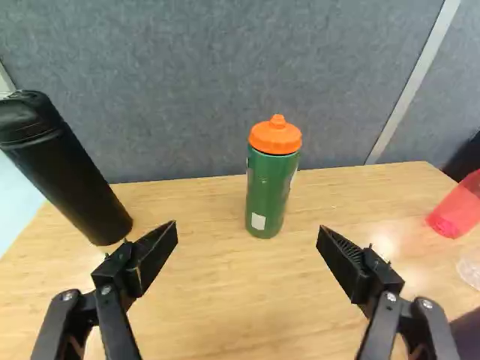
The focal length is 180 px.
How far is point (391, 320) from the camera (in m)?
0.090
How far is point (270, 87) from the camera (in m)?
0.383
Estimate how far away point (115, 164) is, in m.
0.441
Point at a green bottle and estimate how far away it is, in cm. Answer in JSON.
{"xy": [274, 139], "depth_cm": 22.3}
